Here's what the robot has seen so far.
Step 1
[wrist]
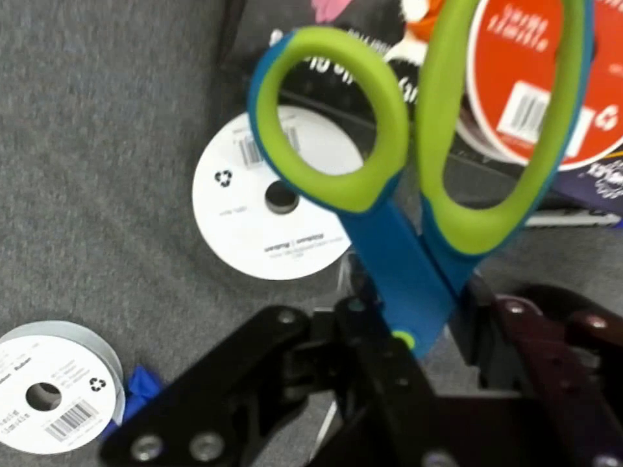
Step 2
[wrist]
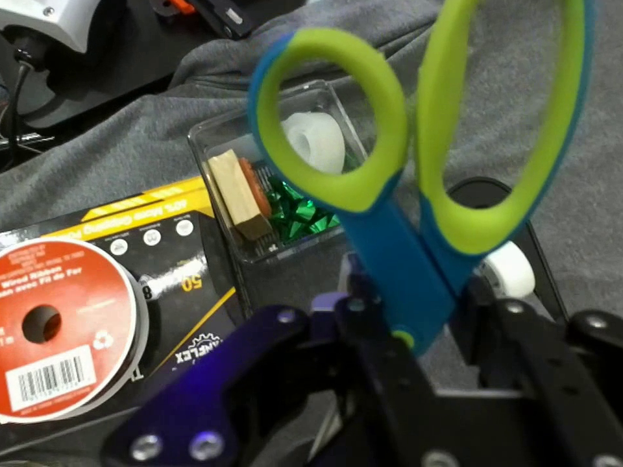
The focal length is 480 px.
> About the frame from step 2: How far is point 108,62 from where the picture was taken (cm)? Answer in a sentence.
The camera is separated from point 108,62 by 41.4 centimeters.
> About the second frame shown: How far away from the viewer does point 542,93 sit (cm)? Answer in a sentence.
The distance from the camera to point 542,93 comes out to 40.5 centimeters.
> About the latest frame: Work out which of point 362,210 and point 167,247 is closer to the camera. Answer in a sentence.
Comparing point 362,210 and point 167,247, the smaller distance from the camera belongs to point 362,210.
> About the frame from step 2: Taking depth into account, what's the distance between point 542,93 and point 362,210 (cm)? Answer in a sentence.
Taking depth into account, point 542,93 and point 362,210 are 35.5 centimeters apart.
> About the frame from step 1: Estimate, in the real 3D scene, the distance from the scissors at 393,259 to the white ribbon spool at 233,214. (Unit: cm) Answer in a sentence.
The real-world distance between the scissors at 393,259 and the white ribbon spool at 233,214 is approximately 15.1 centimeters.
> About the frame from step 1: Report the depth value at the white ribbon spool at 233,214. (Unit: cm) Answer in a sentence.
The camera sees the white ribbon spool at 233,214 at a depth of 27.2 centimeters.
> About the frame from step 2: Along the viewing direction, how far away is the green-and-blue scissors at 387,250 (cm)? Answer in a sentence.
From the look of it, the green-and-blue scissors at 387,250 are 13.2 centimeters from the camera.
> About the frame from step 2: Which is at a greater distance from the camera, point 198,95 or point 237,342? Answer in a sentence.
Between point 198,95 and point 237,342, the object deeper in the scene is point 198,95.
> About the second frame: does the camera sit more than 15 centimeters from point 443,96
no
